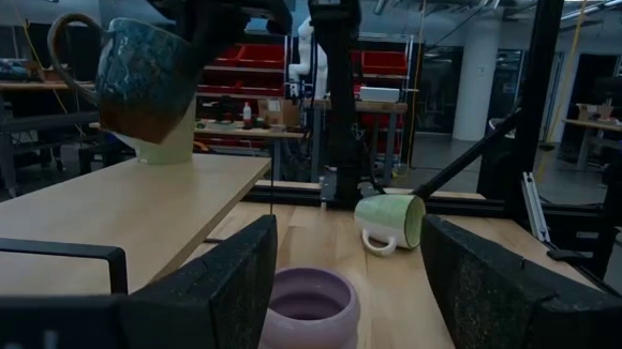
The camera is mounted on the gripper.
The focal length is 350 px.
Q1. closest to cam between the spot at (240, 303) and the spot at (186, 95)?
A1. Closer: the spot at (240, 303)

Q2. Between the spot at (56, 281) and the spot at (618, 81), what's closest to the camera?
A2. Going with the spot at (56, 281).

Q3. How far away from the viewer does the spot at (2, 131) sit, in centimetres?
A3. That's 280.7 cm.

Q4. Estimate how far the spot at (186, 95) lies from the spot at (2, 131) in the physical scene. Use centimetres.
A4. roughly 334.3 cm

